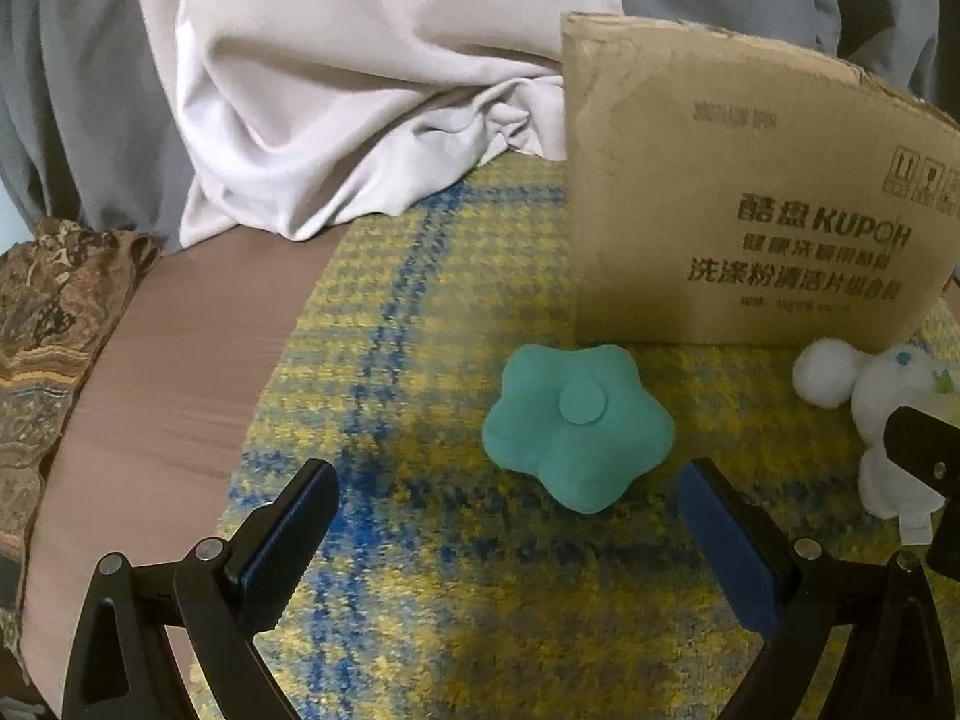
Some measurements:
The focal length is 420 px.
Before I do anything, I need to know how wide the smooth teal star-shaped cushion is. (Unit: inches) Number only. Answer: 3.0
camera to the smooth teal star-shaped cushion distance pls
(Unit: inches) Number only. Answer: 6.3
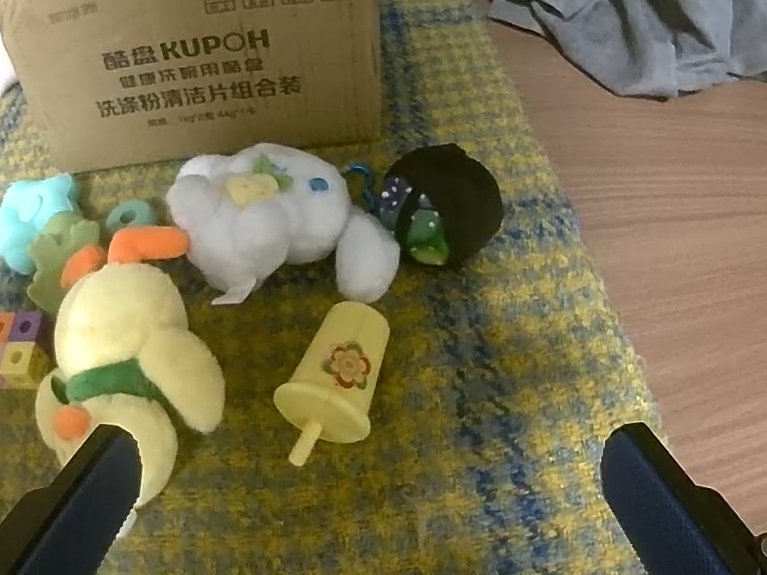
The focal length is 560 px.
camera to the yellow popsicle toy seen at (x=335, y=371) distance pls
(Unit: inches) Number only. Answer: 8.9
